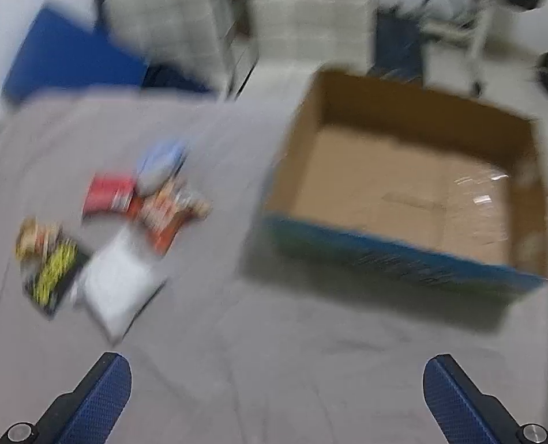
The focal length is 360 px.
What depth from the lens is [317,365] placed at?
393mm

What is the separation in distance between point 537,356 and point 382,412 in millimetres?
244

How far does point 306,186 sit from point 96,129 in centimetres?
44.1

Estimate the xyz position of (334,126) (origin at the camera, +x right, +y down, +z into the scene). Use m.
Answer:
(0.099, -0.158, 0.560)

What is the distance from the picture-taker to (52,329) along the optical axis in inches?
17.15

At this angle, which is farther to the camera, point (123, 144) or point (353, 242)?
point (123, 144)

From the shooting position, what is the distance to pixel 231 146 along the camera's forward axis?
56.5cm

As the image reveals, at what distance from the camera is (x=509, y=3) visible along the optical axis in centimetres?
122.5

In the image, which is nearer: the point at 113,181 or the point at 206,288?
the point at 206,288

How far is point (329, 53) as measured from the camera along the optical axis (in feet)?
3.545

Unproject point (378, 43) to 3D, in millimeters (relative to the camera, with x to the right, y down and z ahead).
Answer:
(512, -905, 1561)

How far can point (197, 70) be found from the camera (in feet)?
3.749

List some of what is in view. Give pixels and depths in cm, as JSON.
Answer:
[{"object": "white pouch", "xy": [117, 281], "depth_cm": 46.1}, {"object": "box", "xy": [411, 192], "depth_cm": 49.4}]

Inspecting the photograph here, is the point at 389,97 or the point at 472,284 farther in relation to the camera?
the point at 389,97

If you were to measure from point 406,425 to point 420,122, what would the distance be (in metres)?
0.444

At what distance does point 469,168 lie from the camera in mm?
512

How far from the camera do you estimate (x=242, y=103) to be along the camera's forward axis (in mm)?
610

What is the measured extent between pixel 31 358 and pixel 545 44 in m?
2.808
